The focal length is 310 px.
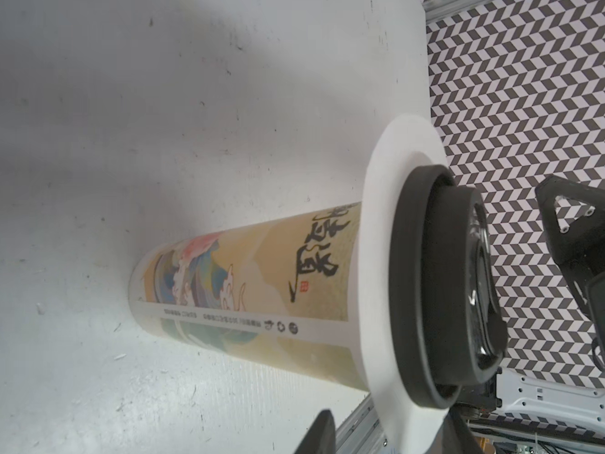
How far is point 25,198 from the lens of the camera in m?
0.180

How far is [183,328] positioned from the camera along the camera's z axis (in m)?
0.171

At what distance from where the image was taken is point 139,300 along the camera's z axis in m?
0.198

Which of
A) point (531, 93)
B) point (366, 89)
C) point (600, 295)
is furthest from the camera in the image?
point (531, 93)

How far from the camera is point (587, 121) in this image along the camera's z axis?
0.555 meters

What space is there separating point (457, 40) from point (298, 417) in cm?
84.2

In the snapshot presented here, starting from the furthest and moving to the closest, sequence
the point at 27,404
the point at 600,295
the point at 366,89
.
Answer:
the point at 366,89, the point at 27,404, the point at 600,295

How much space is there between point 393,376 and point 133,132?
20.7 centimetres

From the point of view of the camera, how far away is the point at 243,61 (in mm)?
291

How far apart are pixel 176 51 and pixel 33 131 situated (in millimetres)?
102

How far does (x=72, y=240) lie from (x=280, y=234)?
0.126m

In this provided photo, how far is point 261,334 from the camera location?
0.124 meters

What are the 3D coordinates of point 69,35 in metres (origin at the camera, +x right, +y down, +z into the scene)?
(-0.119, -0.094, 0.199)

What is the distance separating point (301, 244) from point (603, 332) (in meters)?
0.168

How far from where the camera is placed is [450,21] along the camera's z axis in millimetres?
730

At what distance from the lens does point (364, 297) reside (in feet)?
0.260

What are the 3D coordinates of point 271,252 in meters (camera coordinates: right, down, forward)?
(-0.010, 0.010, 0.125)

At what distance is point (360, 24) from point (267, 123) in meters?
0.297

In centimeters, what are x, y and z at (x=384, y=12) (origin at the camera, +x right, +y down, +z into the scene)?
(16.8, -39.7, 60.2)

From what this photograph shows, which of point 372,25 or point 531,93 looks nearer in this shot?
point 372,25

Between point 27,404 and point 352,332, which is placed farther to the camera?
point 27,404

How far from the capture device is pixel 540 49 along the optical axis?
609 mm

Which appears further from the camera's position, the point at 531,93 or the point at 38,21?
the point at 531,93
